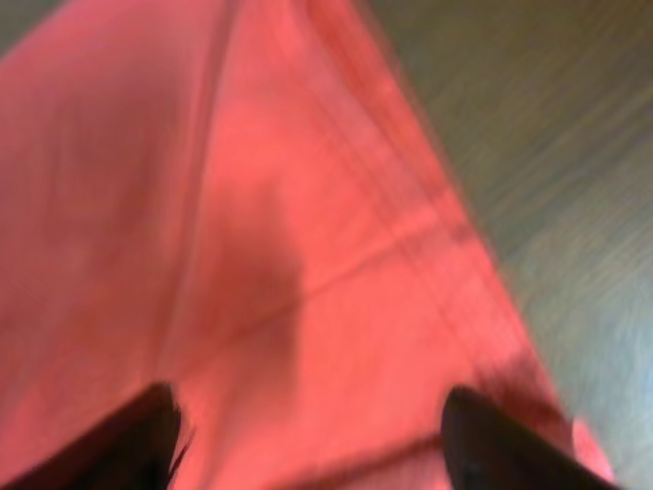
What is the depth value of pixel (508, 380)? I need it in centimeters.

around 16.7cm

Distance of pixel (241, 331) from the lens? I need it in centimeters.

around 19.0cm

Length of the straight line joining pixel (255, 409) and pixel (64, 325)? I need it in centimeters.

around 10.6cm

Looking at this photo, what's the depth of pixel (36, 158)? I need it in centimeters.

around 21.9cm

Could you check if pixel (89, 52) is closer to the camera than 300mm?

yes

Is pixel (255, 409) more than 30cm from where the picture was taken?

no

